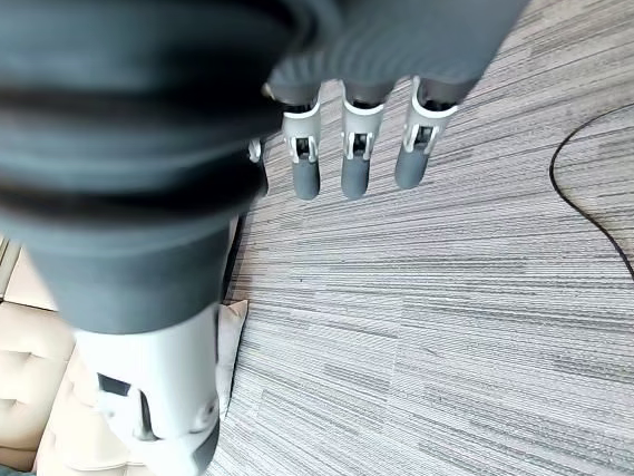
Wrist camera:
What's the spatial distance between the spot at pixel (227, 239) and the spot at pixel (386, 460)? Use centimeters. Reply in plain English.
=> The 3D distance between the spot at pixel (227, 239) and the spot at pixel (386, 460) comes to 81 centimeters.
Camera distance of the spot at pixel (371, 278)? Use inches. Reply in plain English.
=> The camera is separated from the spot at pixel (371, 278) by 35 inches.
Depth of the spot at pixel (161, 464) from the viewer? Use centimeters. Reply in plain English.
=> From where the picture was taken, the spot at pixel (161, 464) is about 7 centimeters away.
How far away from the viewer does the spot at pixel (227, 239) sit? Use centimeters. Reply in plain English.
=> Relative to the camera, the spot at pixel (227, 239) sits at a depth of 6 centimeters.
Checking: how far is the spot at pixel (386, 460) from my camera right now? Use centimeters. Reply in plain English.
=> The camera sees the spot at pixel (386, 460) at a depth of 71 centimeters.
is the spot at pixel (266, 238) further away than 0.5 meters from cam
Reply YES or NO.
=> YES.
